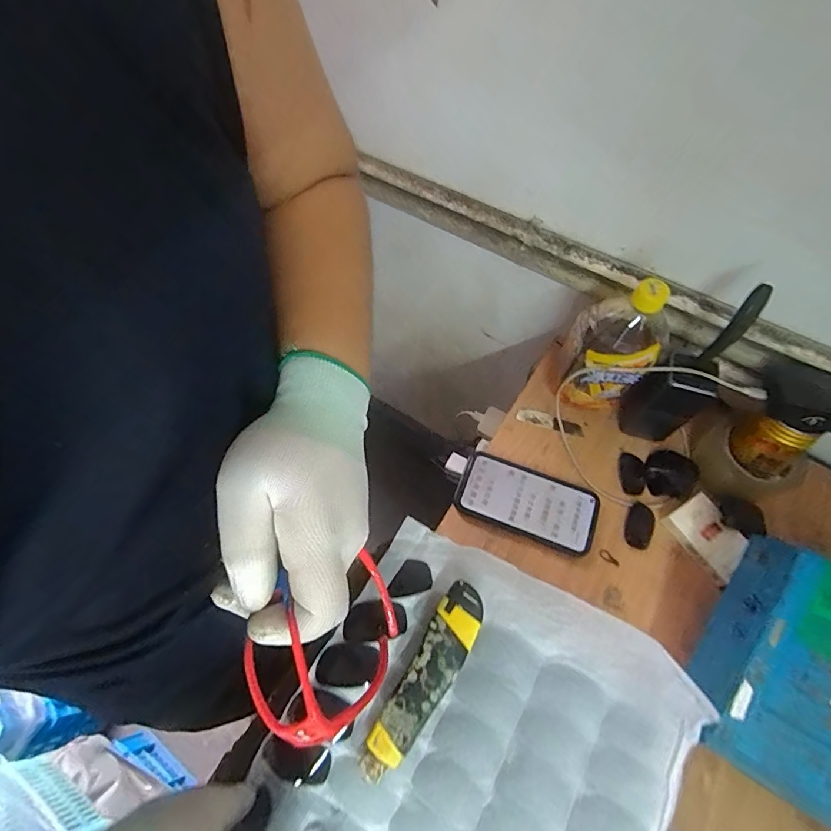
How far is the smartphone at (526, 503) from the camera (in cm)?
53.4
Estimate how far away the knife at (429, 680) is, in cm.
35.9
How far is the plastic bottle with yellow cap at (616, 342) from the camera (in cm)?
51.7
